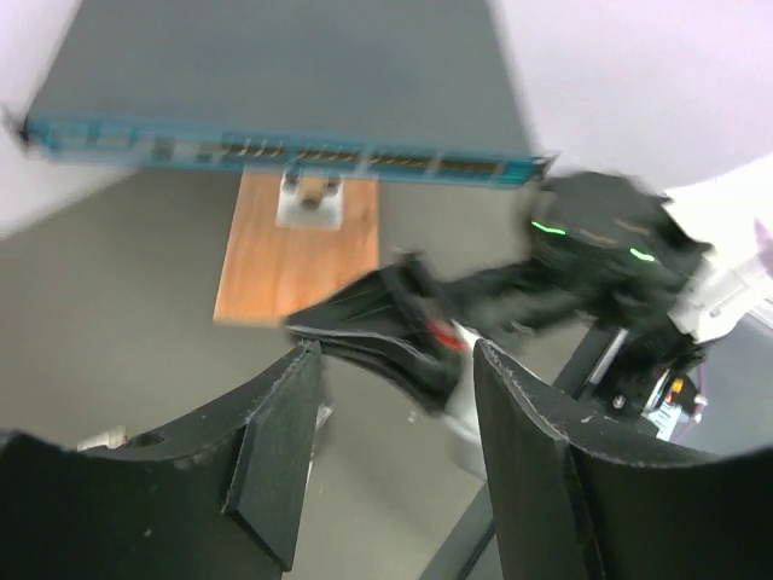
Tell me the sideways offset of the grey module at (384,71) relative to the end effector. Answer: That's 13 millimeters to the left.
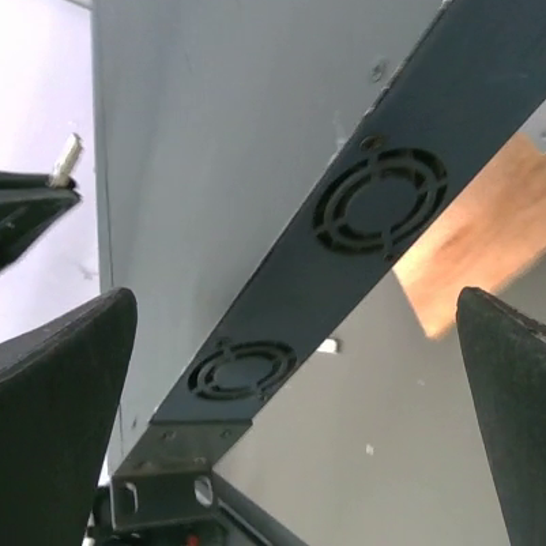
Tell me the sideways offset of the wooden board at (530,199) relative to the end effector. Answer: That's 177 millimeters to the right.
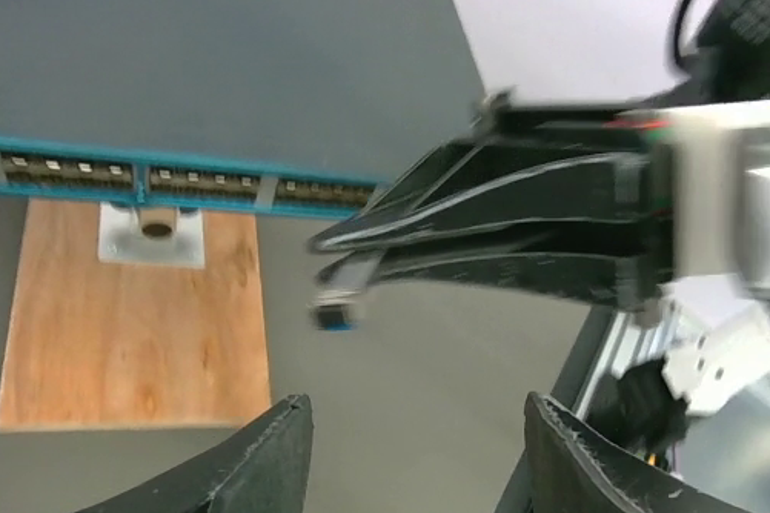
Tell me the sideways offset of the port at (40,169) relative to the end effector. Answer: That's 189 millimeters to the left.
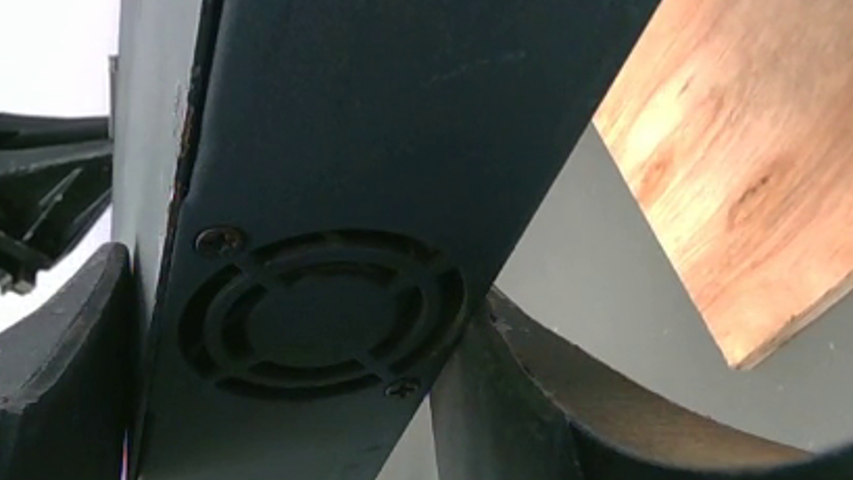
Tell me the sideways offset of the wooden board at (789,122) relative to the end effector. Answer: That's 220 millimeters to the right.
